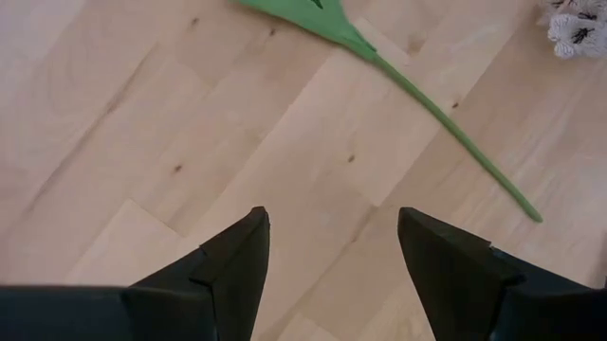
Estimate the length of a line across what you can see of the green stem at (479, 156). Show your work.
Real size ≈ 17.3 cm
Opposite edges: (376, 55), (542, 219)
Size in pixels = √((542 - 376)² + (219 - 55)²) = 233 px
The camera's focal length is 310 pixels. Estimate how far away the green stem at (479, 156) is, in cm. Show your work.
Depth = focal length × real size / size in pixels = 310 × 17.3 / 233 = 23.0 cm
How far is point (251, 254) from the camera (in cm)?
8.1
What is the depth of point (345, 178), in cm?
21.3
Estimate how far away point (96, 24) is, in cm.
19.5
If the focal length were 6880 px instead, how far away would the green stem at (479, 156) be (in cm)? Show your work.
Depth = focal length × real size / size in pixels = 6880 × 17.3 / 233 = 510.8 cm
